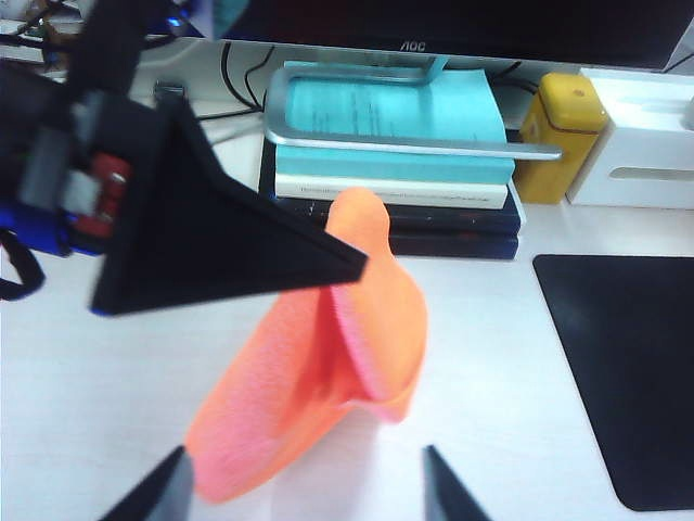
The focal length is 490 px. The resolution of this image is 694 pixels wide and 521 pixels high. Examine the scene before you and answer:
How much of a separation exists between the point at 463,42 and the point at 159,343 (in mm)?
408

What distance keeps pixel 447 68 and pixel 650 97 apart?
0.24m

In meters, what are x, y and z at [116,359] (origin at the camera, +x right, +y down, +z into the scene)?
(-0.213, 0.091, 0.446)

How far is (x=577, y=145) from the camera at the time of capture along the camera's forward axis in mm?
562

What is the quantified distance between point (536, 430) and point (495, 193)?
243 mm

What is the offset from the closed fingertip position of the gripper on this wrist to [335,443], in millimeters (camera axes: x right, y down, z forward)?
(-6, 118, 321)

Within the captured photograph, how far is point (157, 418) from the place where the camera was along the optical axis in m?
0.42

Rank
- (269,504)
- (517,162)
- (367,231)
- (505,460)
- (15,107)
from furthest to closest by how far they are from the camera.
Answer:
(517,162), (505,460), (269,504), (367,231), (15,107)

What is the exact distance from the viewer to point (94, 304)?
0.409 feet

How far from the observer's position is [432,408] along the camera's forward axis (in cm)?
44.6

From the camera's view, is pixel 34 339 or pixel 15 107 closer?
pixel 15 107

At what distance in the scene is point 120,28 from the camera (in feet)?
0.57

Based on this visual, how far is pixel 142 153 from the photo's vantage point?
0.12m

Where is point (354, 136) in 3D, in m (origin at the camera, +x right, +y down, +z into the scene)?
(0.001, -0.129, 0.519)

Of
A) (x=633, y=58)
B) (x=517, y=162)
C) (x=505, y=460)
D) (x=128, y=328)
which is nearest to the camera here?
(x=505, y=460)

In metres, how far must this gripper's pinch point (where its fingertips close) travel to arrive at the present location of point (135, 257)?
0.07

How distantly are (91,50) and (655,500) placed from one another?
500 millimetres

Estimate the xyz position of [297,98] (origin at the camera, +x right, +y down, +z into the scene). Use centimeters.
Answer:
(-6.3, -18.3, 56.3)

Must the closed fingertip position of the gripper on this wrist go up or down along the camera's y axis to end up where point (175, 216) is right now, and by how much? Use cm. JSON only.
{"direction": "up", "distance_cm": 4.9}

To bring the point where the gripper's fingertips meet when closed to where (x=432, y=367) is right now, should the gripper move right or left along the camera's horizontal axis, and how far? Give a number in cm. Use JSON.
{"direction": "right", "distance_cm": 8.4}

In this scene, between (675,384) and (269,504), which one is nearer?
(269,504)

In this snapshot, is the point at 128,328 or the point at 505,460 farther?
the point at 128,328

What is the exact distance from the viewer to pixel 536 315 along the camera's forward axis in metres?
0.52

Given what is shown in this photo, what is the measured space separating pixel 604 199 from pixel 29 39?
31.22 inches

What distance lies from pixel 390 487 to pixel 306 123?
1.201 feet

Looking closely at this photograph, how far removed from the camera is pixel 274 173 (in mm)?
545

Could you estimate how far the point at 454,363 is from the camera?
0.48m
